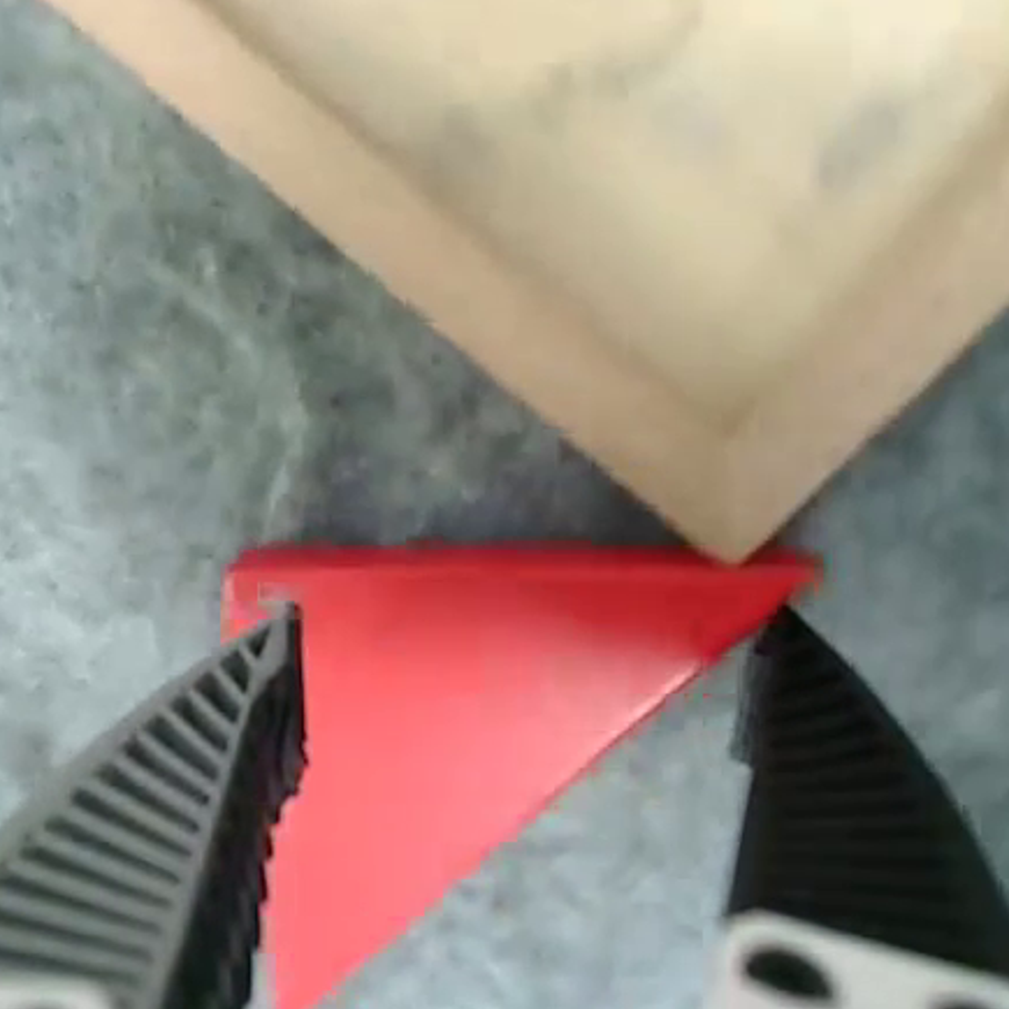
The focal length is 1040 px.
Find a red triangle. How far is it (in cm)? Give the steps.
Pixel: (469, 671)
Opposite edges: (339, 550), (550, 797)
Size in the image = sqrt((550 - 339)**2 + (797 - 550)**2) = 325 px
Real size ~ 3.9 cm
Depth = focal length * real size / size in the image = 1040 * 3.9 / 325 = 12.5 cm
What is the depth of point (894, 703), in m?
0.125
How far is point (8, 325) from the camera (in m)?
0.132
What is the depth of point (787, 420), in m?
0.109
